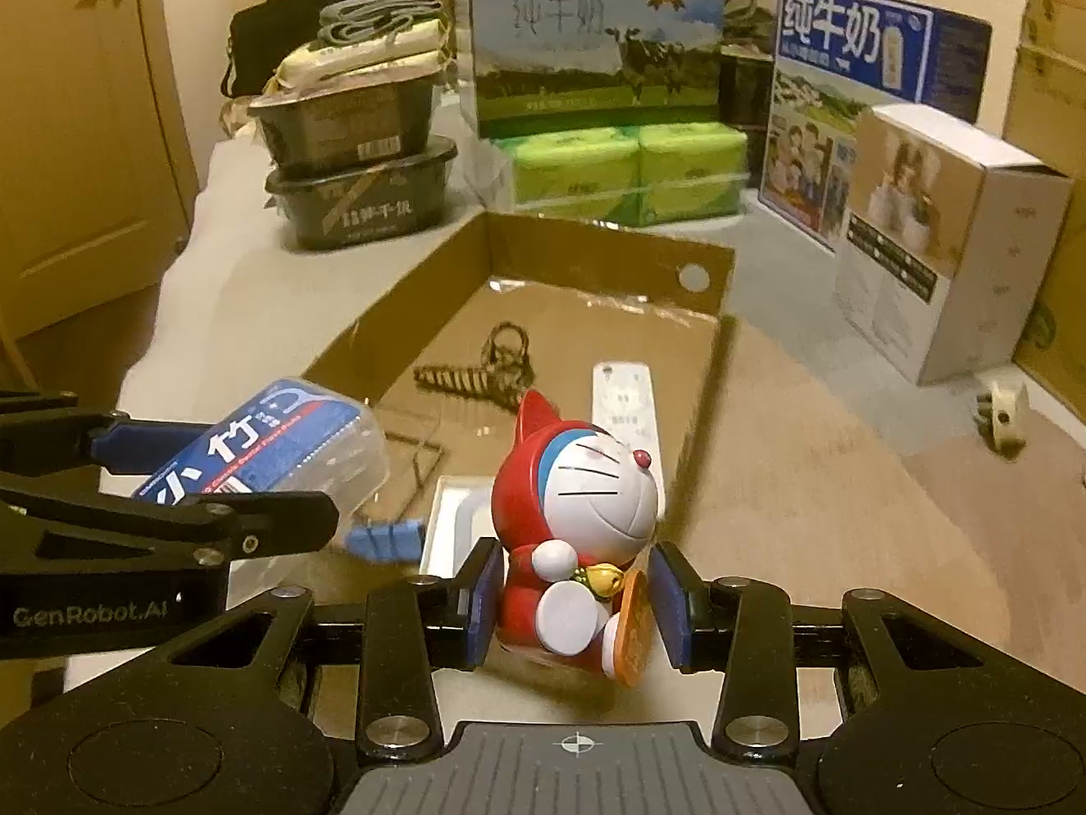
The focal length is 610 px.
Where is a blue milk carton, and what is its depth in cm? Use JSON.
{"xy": [848, 52], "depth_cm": 46.4}
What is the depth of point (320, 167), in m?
0.539
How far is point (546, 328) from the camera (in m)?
0.465
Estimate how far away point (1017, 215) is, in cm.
33.6
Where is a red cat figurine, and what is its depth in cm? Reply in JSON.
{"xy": [575, 500], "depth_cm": 12.9}
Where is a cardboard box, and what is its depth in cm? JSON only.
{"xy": [953, 223], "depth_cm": 34.4}
